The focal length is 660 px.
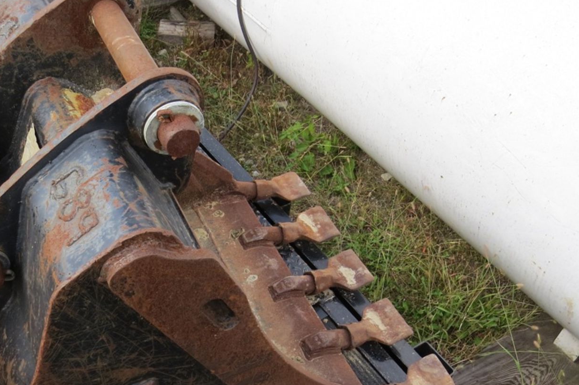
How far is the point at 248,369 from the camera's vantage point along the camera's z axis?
134cm

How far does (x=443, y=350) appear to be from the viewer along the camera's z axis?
2.39 m

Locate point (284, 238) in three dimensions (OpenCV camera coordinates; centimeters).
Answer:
(-2, 15, 206)

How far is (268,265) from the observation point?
6.32 feet

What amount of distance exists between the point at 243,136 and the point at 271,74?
0.57m

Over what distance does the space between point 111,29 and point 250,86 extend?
2141 mm

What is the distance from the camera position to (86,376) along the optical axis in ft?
3.85

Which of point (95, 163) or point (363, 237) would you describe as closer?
point (95, 163)

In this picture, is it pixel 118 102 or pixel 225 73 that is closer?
pixel 118 102

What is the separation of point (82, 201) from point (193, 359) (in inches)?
14.8

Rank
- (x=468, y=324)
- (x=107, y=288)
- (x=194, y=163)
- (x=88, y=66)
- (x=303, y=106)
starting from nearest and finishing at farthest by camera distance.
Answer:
1. (x=107, y=288)
2. (x=88, y=66)
3. (x=194, y=163)
4. (x=468, y=324)
5. (x=303, y=106)

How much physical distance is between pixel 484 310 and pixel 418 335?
266 mm

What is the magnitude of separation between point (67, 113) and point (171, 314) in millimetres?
545

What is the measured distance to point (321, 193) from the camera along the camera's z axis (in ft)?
9.67

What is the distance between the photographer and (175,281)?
1.11 m

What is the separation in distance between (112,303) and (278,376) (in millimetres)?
466

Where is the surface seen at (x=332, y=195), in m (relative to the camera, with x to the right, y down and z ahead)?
(0.19, 0.02, 2.96)

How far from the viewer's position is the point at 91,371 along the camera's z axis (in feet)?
3.84

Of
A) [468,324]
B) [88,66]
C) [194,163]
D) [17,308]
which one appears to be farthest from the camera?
[468,324]

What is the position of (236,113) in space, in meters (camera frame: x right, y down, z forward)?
(-0.27, -0.40, 3.32)

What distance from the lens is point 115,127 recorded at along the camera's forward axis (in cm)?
127

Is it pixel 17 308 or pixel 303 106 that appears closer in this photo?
pixel 17 308

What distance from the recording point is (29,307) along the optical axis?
1236 millimetres
